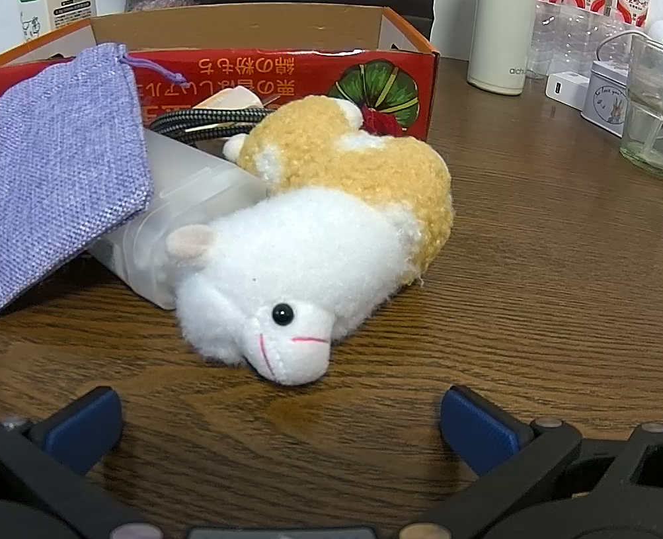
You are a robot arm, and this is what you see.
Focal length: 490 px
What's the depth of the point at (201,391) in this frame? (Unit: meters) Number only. 0.157
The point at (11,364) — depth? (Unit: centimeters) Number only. 15.6
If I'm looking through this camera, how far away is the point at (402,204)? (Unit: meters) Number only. 0.168
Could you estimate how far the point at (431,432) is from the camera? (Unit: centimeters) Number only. 15.1
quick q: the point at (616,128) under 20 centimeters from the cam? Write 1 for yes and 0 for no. 0
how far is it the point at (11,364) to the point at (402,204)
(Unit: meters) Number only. 0.157
